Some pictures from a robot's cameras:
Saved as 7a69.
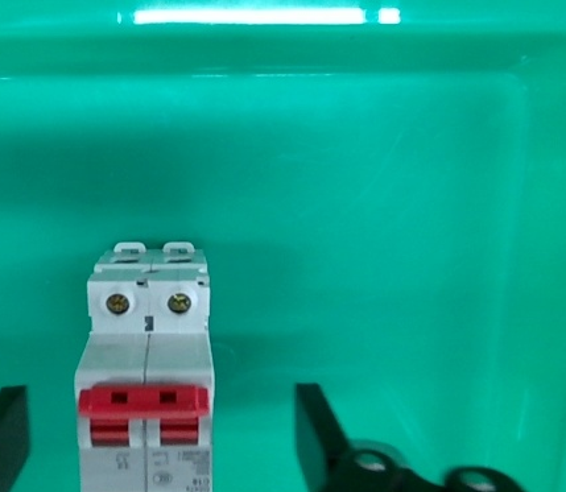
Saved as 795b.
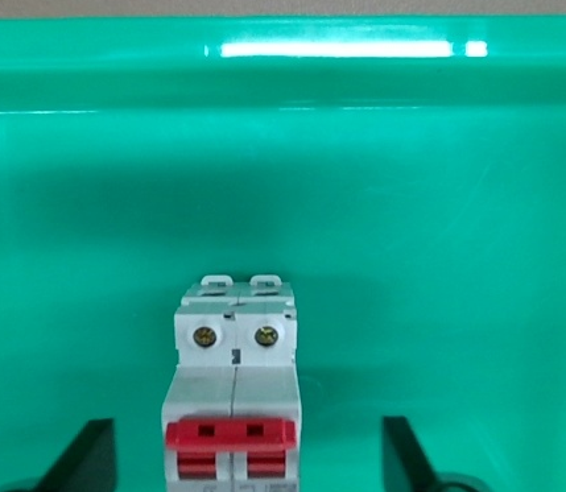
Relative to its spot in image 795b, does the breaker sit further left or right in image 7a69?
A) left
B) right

A

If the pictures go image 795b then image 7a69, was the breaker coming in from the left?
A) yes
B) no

B

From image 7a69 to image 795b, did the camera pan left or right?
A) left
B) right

A

